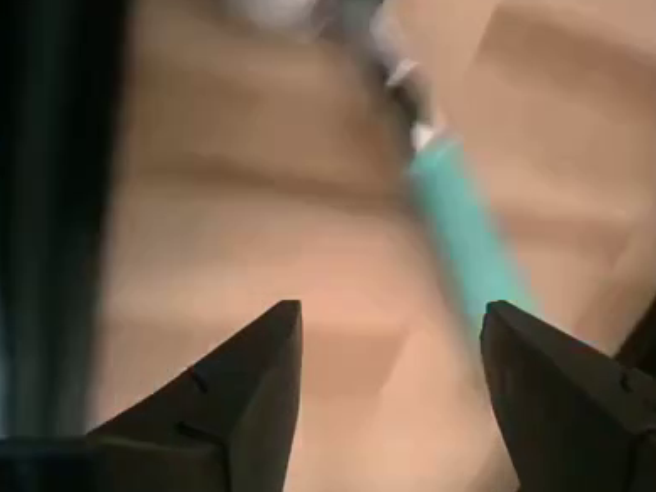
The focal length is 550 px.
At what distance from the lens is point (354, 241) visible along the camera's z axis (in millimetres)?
132

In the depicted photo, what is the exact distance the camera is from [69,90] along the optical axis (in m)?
0.097

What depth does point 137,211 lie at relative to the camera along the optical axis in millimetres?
116

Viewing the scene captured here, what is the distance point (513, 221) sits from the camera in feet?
0.447

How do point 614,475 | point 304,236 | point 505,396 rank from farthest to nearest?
point 304,236
point 505,396
point 614,475

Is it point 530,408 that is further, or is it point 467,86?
point 467,86

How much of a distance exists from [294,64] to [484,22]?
0.039m

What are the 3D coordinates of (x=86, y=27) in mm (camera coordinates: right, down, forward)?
(-40, -36, 92)

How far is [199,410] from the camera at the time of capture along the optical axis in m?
0.065

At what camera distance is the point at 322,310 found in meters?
0.143

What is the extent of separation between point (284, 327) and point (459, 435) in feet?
0.378

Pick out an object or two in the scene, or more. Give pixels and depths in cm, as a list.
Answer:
- teal-handled utensil (466,256): 13.5 cm

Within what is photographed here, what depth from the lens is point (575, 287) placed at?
0.154 meters

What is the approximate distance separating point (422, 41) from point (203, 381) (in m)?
0.076

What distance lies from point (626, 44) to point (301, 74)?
0.072m

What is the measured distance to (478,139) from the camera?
0.121 metres

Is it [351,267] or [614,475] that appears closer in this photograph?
[614,475]

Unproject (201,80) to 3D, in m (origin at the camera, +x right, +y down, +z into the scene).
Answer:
(-0.024, -0.031, 0.104)
